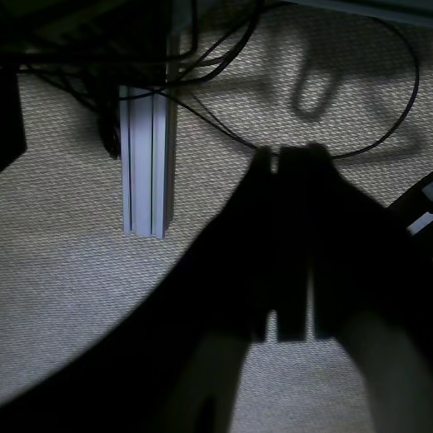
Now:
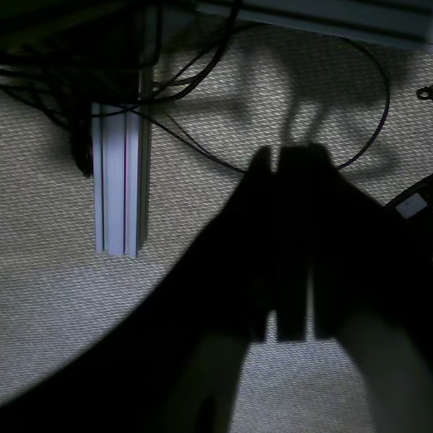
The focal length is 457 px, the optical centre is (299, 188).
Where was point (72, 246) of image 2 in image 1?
[100, 226]
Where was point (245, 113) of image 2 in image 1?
[271, 94]
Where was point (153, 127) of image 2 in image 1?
[179, 109]
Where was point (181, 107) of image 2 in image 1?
[207, 88]
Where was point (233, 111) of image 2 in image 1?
[259, 92]
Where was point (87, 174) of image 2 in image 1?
[114, 155]
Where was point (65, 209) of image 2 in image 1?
[93, 189]
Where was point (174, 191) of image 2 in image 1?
[199, 172]
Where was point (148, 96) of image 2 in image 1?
[175, 77]
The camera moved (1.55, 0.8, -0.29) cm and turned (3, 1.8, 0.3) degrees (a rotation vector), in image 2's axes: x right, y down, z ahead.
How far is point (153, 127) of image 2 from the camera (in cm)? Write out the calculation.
In image 1: (179, 109)
Lens distortion: small
With the camera's turn undone = (179, 109) rotated by (-3, -1.8, -0.3) degrees = (164, 134)
Shift in x = 164 - 153 = 11 px
Pixels from centre = 164 - 299 = -135 px
Depth = (focal length * move right - pixels from centre * move ahead) / shift = (457 * 1.55 - (-135) * (-0.29)) / 11 = (708.35 - 39.15) / 11 = 669.2 / 11 = 60.8 cm
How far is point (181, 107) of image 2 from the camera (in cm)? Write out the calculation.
In image 1: (207, 88)
Lens distortion: small
With the camera's turn undone = (207, 88) rotated by (-3, -1.8, -0.3) degrees = (192, 113)
Shift in x = 192 - 181 = 11 px
Pixels from centre = 192 - 299 = -107 px
Depth = (focal length * move right - pixels from centre * move ahead) / shift = (457 * 1.55 - (-107) * (-0.29)) / 11 = (708.35 - 31.03) / 11 = 677.32 / 11 = 61.6 cm
